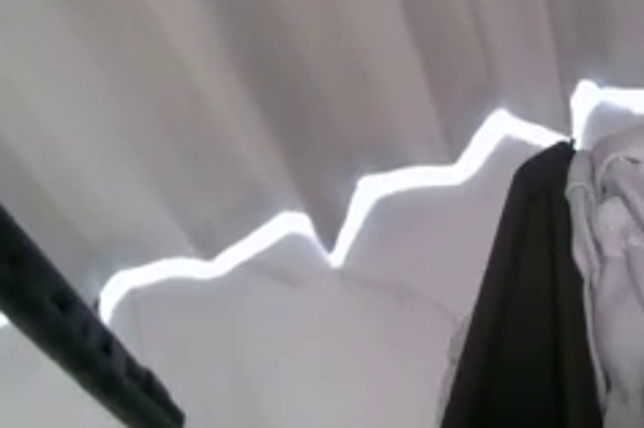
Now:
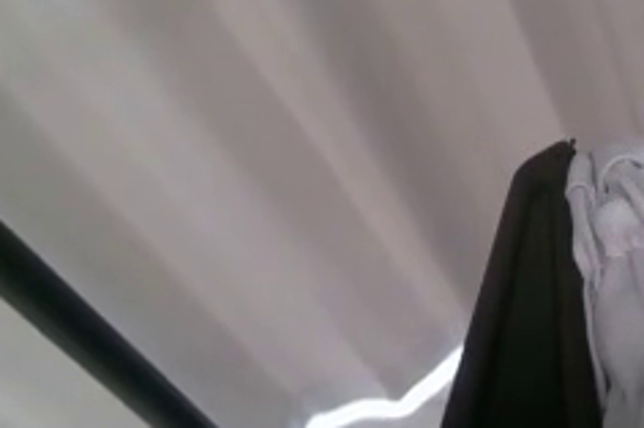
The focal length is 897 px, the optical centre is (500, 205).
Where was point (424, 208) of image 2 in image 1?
[237, 43]
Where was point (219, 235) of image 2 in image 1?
[7, 47]
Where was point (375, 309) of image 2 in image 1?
[184, 156]
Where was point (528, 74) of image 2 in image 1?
out of view
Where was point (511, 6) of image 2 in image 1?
out of view
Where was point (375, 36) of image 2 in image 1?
out of view
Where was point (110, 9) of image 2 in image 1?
out of view
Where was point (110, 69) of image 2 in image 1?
out of view
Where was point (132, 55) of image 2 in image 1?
out of view
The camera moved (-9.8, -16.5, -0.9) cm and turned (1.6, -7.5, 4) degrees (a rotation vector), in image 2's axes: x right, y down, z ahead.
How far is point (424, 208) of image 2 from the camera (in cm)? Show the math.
Match in image 1: (237, 43)
Lens distortion: small
Without the rotation = (237, 43) rotated by (-1.6, 7.5, -4) degrees = (352, 87)
Shift in y = 87 - 208 = -121 px
Pixels from centre = 87 - 205 = -118 px
Depth = (focal length * move down - pixels from centre * move ahead) / shift = (897 * (-16.5) - (-118) * (-0.9)) / (-121) = (-14800.5 - 106.2) / (-121) = -14906.7 / (-121) = 123.2 cm
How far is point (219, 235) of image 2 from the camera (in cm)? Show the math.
Match in image 1: (7, 47)
Lens distortion: small
Without the rotation = (7, 47) rotated by (-1.6, 7.5, -4) degrees = (144, 110)
Shift in y = 110 - 235 = -125 px
Pixels from centre = 110 - 205 = -95 px
Depth = (focal length * move down - pixels from centre * move ahead) / shift = (897 * (-16.5) - (-95) * (-0.9)) / (-125) = (-14800.5 - 85.5) / (-125) = -14886 / (-125) = 119.1 cm
